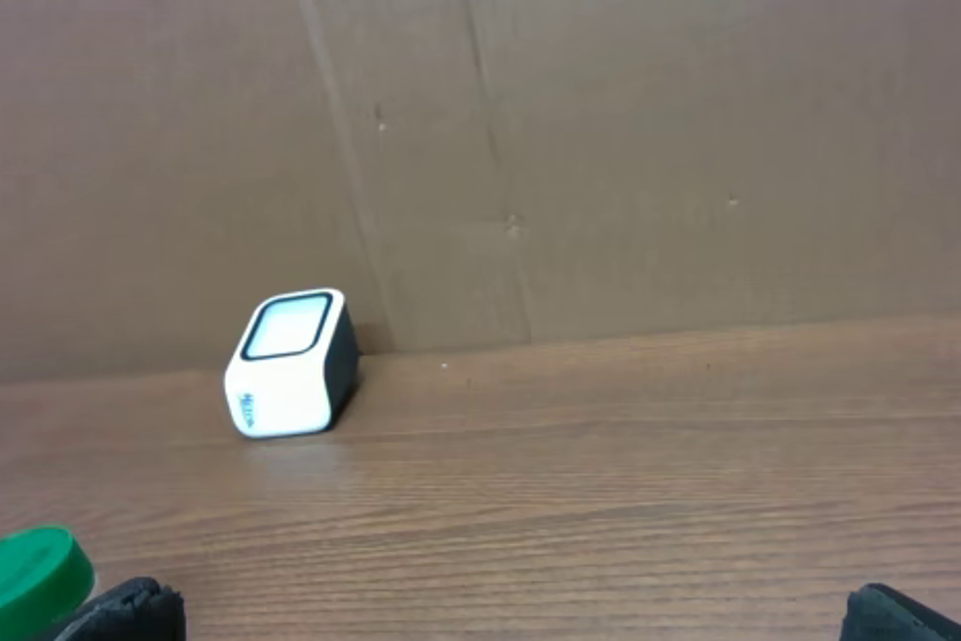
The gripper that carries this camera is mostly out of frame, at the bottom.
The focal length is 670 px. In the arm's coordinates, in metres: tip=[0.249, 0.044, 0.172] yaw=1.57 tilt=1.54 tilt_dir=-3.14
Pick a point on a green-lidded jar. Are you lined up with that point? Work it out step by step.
Green-lidded jar: pixel (15, 588)
Spot straight below the gripper: below the picture
Offset right in the picture: about -0.251 m
Offset up in the picture: about 0.152 m
Picture right, in the arm's axes = (cos(yaw), sin(yaw)) = (cos(1.57), sin(1.57)) = (0.001, 1.000)
Picture up, in the arm's axes = (-sin(yaw), cos(yaw)) = (-1.000, 0.001)
Move = offset right * picture right + offset up * picture up = -0.251 * (0.001, 1.000) + 0.152 * (-1.000, 0.001) = (-0.152, -0.251) m
New position = tip + move = (0.249, 0.044) + (-0.152, -0.251) = (0.097, -0.207) m
Length of the move = sqrt((-0.152)^2 + (-0.251)^2) = 0.293 m
Lined up (within 0.02 m)? 0.293 >= 0.02, so no
